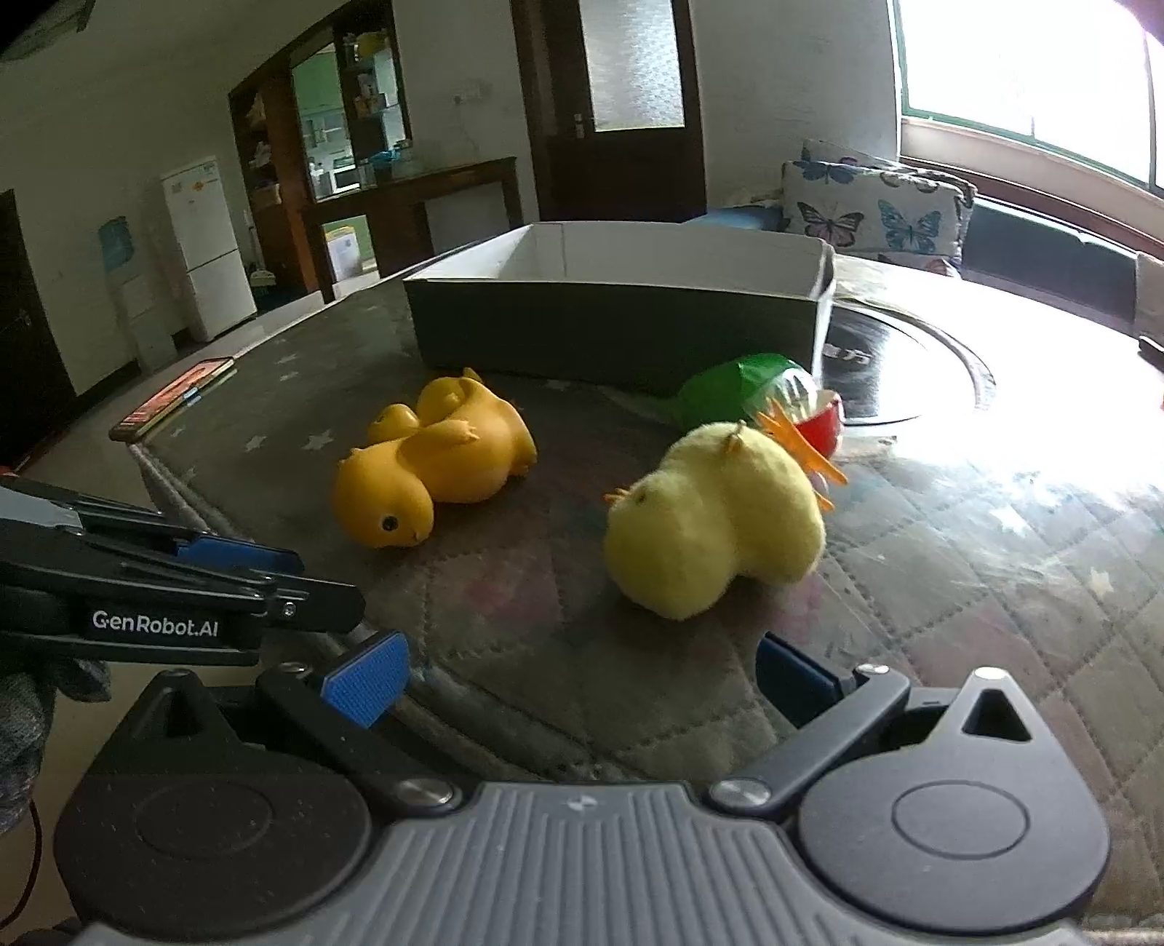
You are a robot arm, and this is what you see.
**Question:** Let's figure out how wide the yellow plush toy at x=725, y=507 is. [millimeters]
**Answer:** Around 52 mm.

**Question:** From where the camera stands, is the black cardboard box at x=636, y=307 or the yellow plush toy at x=725, y=507 closer?
**Answer:** The yellow plush toy.

**Question:** Check the length of the yellow plush toy at x=725, y=507. [millimeters]
**Answer:** Around 74 mm.

